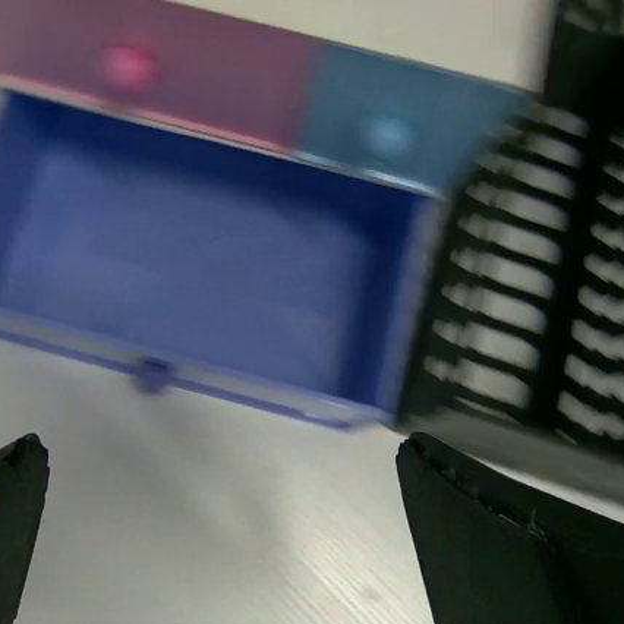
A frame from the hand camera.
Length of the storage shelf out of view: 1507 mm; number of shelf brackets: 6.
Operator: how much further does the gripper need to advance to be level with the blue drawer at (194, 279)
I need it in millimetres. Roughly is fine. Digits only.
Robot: 182
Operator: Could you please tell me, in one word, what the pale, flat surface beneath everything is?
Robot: Table
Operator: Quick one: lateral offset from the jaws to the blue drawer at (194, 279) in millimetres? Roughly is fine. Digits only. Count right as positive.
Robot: -17
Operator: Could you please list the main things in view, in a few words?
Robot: Blue open container, pink and blue panels, black slotted rack, pale surface, dark gripper fingers
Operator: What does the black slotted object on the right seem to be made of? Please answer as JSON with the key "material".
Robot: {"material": "plastic"}
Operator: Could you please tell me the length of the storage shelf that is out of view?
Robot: The storage shelf is 1507 mm long.
